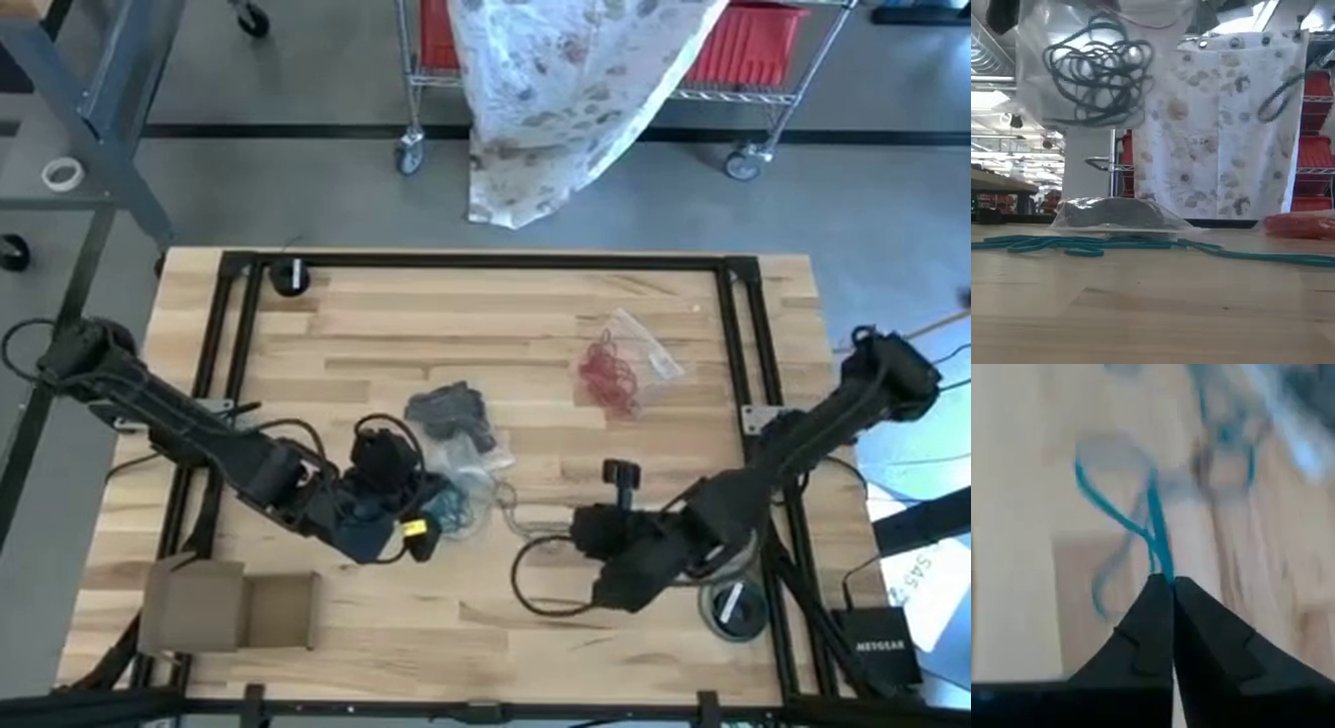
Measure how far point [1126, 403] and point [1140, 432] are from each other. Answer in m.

0.022m.

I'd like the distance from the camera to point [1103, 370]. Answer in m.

0.270m.

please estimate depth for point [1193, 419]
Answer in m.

0.273m.

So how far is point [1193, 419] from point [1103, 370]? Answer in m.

0.067m.

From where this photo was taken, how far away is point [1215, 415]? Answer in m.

0.277m.

